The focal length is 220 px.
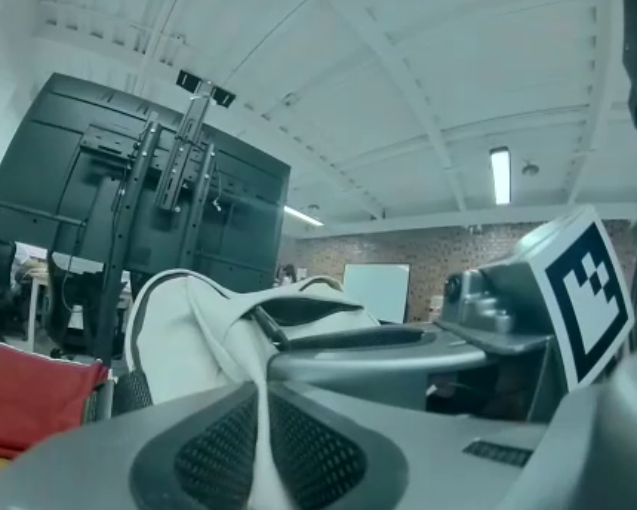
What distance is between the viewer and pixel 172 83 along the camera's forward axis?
1687 mm

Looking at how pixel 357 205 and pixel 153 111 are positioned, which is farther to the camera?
pixel 357 205

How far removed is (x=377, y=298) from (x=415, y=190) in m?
2.044

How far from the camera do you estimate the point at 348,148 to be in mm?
3143

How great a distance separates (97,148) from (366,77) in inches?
91.85

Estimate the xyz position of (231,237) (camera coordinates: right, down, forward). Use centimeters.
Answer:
(-36.5, -7.7, 90.4)

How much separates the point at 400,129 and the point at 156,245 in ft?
9.645

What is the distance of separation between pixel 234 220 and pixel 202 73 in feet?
7.064

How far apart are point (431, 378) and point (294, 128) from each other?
3211 millimetres

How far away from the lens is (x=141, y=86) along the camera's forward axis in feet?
5.871

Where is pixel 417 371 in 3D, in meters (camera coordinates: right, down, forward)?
(0.043, 0.047, 0.086)

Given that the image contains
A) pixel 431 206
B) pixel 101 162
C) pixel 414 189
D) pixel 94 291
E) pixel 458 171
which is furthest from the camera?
pixel 431 206

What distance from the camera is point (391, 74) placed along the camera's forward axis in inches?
65.59

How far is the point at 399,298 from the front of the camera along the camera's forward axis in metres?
3.720

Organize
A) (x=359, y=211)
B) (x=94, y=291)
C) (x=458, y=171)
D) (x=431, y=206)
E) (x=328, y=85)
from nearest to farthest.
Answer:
(x=94, y=291) < (x=328, y=85) < (x=458, y=171) < (x=431, y=206) < (x=359, y=211)

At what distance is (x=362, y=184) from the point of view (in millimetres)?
4105

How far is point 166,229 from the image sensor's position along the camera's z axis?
686 millimetres

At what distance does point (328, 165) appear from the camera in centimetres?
354.9

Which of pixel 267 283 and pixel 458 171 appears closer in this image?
pixel 267 283

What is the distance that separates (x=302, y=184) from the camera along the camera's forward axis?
434.3 centimetres

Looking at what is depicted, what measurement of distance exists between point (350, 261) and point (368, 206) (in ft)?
4.434

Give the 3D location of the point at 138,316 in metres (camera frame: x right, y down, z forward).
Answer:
(-0.144, 0.050, 0.140)

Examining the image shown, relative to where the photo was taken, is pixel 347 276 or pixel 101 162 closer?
pixel 101 162
